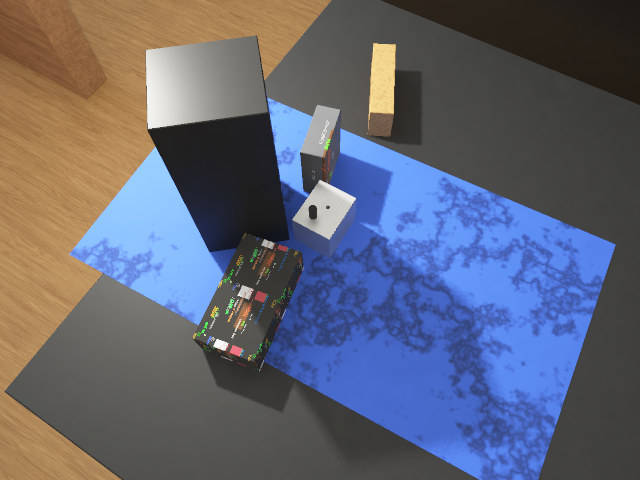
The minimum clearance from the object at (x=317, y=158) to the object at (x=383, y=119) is 0.049 metres.
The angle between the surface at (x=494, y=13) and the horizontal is 90°.
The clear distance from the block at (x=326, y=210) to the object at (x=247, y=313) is 0.028 metres.
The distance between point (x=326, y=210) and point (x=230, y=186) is 0.137 metres.
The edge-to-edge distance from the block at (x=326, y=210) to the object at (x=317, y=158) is 0.009 metres.
